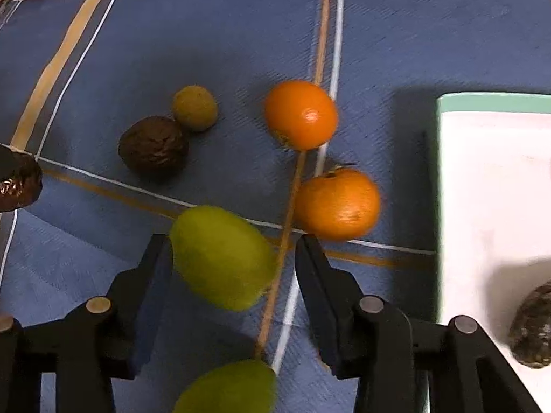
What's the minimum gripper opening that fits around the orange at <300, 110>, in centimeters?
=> 3.2 cm
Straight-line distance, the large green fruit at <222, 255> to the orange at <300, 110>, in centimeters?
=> 7.2 cm
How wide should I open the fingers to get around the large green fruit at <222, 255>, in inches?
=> 1.7 in
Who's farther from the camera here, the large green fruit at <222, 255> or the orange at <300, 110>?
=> the orange
